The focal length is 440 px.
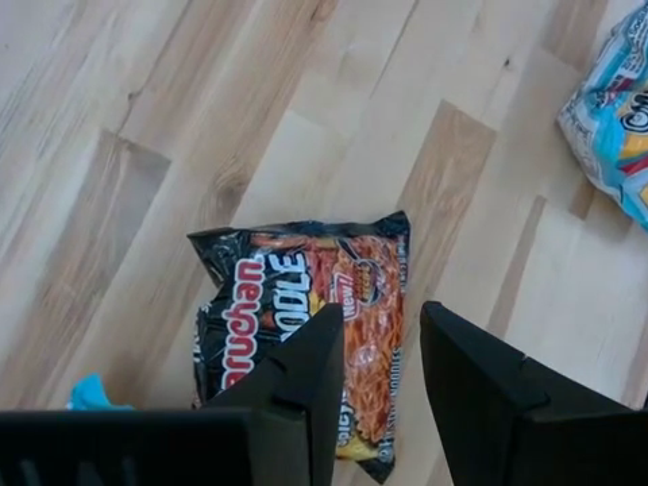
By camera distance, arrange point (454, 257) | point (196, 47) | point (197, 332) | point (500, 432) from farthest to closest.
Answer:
point (454, 257)
point (196, 47)
point (197, 332)
point (500, 432)

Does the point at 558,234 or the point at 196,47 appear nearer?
the point at 196,47

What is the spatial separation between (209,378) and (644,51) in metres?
0.32

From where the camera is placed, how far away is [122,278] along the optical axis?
0.793ft

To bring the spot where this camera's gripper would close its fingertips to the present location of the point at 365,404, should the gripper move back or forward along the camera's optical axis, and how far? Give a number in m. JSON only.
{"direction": "forward", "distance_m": 0.117}

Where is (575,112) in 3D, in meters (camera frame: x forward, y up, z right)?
(0.284, 0.087, 0.168)

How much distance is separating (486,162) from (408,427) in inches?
7.14

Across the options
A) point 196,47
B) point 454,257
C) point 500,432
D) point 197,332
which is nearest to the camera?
point 500,432

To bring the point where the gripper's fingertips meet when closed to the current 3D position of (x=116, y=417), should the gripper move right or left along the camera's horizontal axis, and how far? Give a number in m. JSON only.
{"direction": "left", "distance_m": 0.031}

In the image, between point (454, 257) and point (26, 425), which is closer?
point (26, 425)

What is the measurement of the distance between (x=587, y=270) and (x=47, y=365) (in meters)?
0.34

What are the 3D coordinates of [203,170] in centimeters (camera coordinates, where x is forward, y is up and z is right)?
(25.4, 4.1, -6.9)

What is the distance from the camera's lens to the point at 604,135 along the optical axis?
0.846ft

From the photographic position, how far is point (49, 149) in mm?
237

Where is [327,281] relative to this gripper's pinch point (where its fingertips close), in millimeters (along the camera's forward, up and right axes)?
(118, 0, -13)

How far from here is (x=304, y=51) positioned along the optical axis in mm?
271

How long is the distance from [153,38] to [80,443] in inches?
10.44

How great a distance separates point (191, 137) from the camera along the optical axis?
0.832 ft

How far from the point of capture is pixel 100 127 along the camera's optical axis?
9.59 inches

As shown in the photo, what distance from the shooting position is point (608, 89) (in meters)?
0.28

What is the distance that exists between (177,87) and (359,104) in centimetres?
10.9

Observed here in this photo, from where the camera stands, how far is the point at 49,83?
239mm

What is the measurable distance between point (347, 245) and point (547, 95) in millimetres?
194

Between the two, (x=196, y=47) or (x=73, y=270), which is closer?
(x=73, y=270)

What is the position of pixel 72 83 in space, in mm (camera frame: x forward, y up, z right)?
(242, 87, -136)

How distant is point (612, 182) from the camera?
0.28 metres

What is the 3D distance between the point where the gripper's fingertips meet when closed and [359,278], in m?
0.13
